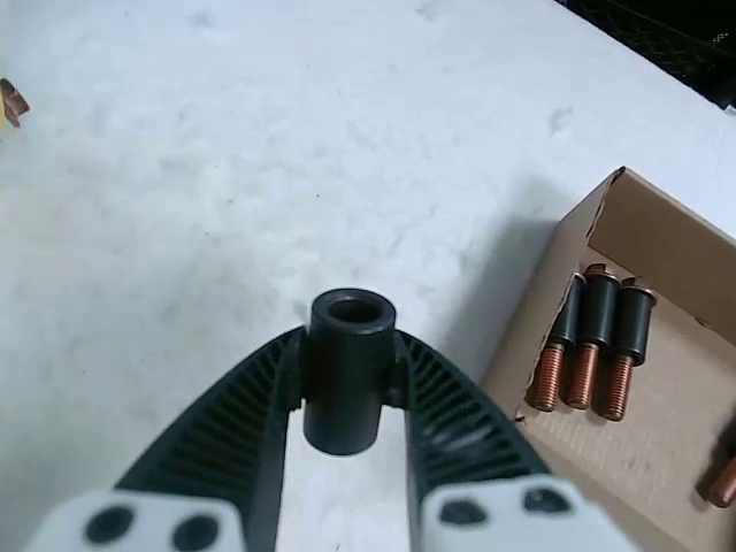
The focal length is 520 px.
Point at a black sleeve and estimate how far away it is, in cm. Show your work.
Position in the image: (349, 380)
Edges: (350, 289), (350, 454)
Apparent span = 454 - 289 = 165 px
True span ≈ 4.2 cm
Depth = focal length · true span / apparent span = 520 · 4.2 / 165 = 13.2 cm
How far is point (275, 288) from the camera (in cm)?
21.9
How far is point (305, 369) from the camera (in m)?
0.128
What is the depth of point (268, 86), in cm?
27.4
